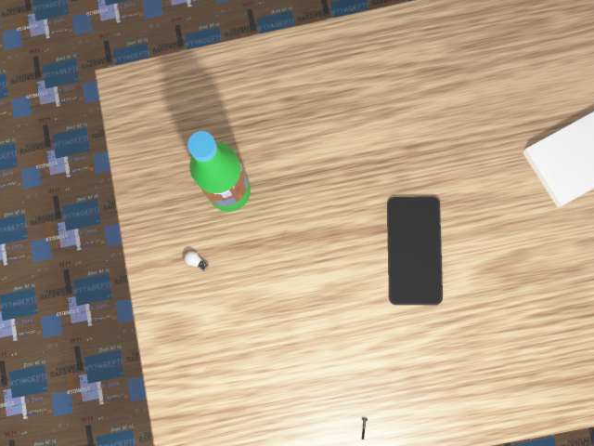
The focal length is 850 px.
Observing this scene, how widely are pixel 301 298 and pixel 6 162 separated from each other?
51.71 inches

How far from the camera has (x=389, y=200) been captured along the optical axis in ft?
3.740

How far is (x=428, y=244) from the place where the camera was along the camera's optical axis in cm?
112.6

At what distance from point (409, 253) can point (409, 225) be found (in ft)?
0.122

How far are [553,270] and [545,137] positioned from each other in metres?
0.174

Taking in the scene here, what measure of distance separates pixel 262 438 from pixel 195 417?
92 millimetres

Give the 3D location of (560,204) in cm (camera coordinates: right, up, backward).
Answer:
(34.0, 2.3, -111.8)

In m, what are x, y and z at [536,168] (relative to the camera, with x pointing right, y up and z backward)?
(0.314, 0.071, -1.129)

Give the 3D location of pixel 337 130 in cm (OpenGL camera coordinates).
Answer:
(5.5, 12.7, -117.0)

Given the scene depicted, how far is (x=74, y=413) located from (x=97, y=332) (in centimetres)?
20.3

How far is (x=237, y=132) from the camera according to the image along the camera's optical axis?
1177 mm

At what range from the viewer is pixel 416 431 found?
109.1 centimetres

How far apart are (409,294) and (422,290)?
0.69 inches

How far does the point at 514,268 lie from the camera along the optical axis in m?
1.122

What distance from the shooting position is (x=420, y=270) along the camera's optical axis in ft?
3.675

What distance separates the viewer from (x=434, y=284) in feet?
3.661

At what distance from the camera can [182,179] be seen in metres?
1.169

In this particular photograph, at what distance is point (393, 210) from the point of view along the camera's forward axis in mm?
1137
